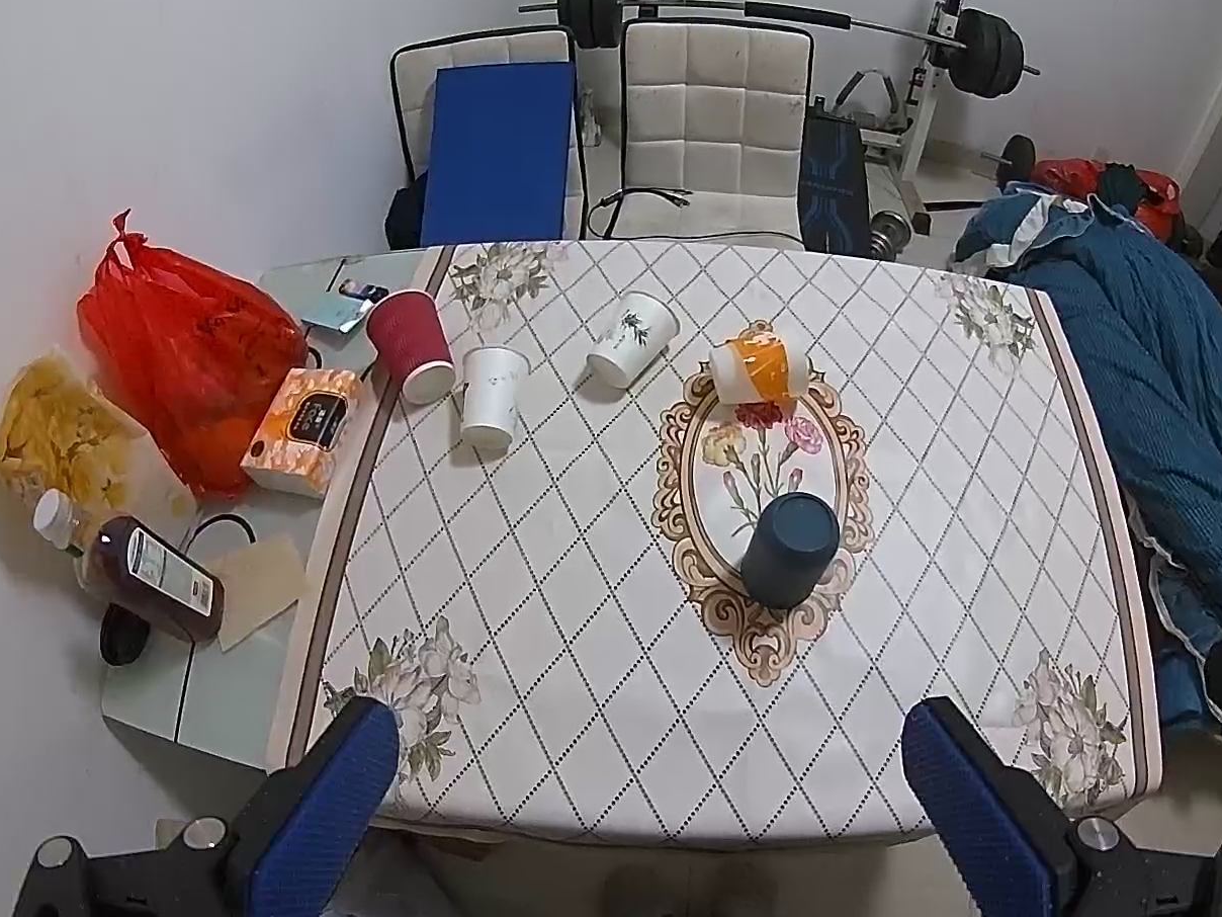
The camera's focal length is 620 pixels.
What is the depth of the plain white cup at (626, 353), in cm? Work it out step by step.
Actual span ≈ 10.2 cm
Edges: (608, 384), (658, 300)
Apparent span = √((658 − 608)² + (384 − 300)²) = 98 px
Distance = focal length × actual span ÷ apparent span = 620 × 10.2 ÷ 98 = 64.5 cm
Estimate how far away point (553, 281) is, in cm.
71.9
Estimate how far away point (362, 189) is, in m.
1.02
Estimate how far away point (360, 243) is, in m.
1.06
